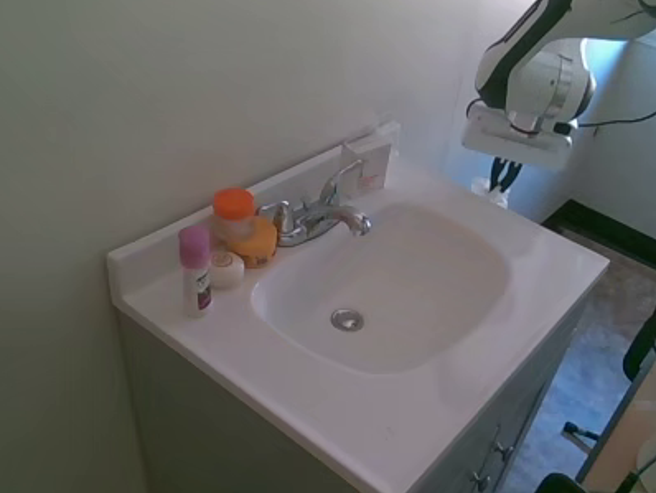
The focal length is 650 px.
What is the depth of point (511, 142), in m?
1.172
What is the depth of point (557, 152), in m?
1.173
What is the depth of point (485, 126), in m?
1.161
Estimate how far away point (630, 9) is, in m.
0.778
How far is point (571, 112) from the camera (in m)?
1.009
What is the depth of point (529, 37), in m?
0.885
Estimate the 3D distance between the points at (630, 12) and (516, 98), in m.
0.227
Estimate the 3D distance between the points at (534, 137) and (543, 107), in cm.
16.3
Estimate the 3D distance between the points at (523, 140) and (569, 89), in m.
0.189
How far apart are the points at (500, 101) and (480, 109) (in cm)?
16.7
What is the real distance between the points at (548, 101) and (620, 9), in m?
0.214
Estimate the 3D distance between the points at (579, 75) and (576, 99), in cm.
3.6
